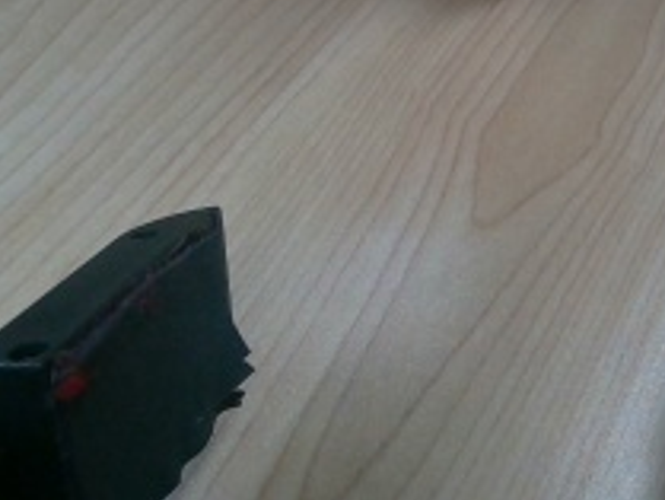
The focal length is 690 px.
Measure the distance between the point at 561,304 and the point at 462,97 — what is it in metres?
0.054

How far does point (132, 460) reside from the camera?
75mm

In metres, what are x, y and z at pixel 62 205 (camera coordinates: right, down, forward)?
(-0.051, -0.009, 0.146)

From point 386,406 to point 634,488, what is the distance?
0.041m

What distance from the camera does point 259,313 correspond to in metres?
0.126

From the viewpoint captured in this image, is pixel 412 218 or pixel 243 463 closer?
pixel 243 463

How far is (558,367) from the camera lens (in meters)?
0.112

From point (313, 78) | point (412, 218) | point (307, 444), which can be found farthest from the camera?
point (313, 78)

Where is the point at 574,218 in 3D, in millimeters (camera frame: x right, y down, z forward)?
(47, -6, 128)

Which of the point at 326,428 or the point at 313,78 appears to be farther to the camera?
the point at 313,78

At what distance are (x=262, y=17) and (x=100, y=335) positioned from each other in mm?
120

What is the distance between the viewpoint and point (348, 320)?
0.403 ft

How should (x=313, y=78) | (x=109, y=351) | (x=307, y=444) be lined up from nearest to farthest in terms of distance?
(x=109, y=351) → (x=307, y=444) → (x=313, y=78)

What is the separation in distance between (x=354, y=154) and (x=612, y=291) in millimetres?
59

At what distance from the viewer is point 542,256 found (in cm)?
12.4

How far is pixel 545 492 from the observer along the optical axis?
0.334 feet

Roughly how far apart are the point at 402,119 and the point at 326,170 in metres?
0.021

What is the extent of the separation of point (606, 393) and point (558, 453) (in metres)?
0.013

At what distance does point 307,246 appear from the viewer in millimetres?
133

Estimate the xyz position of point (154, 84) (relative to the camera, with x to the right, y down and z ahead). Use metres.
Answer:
(-0.038, -0.037, 0.162)

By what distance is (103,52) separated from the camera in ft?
0.559

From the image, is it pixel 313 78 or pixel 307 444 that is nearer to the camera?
pixel 307 444

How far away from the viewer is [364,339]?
0.395 feet
